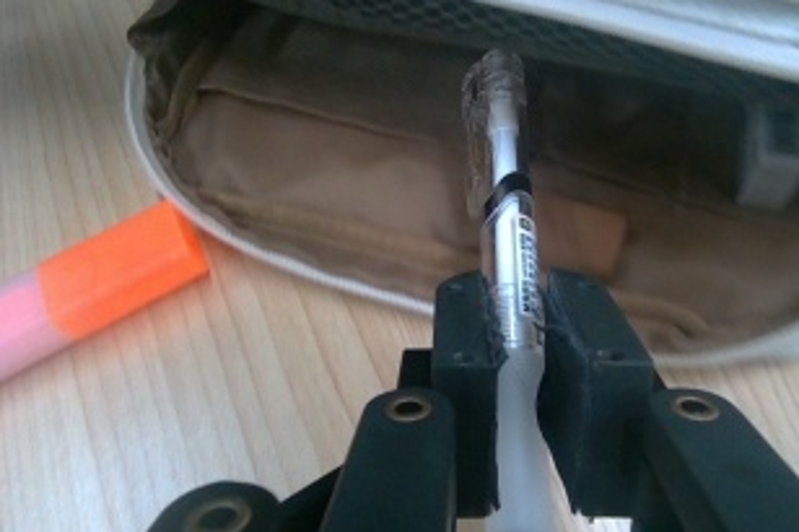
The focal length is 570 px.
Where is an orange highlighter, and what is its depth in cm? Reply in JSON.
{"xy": [141, 258], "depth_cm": 15.1}
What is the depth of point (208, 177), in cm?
17.1
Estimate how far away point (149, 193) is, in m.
0.180
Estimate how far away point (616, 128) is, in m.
0.161
